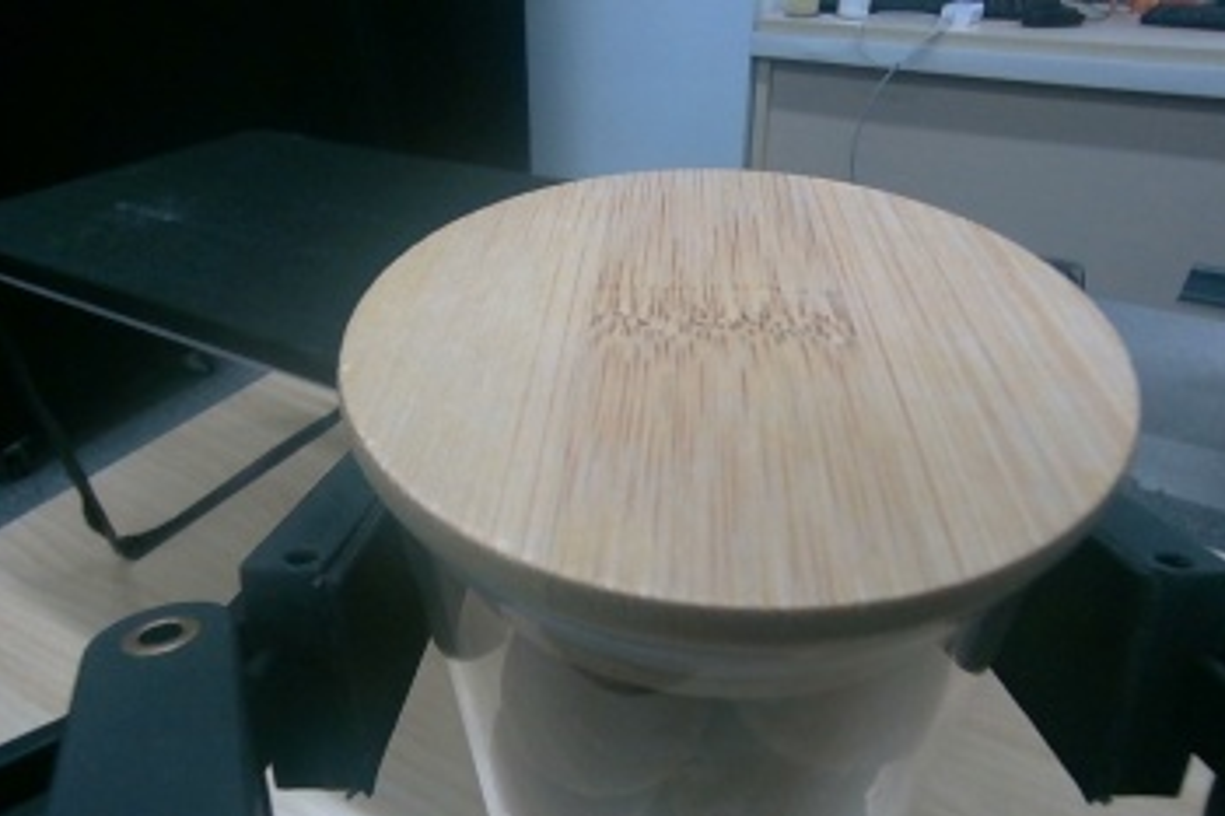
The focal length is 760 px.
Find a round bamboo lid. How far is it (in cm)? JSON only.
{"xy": [743, 404], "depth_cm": 6.5}
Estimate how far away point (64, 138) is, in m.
1.131
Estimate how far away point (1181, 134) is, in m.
1.194
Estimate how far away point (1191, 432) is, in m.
1.555
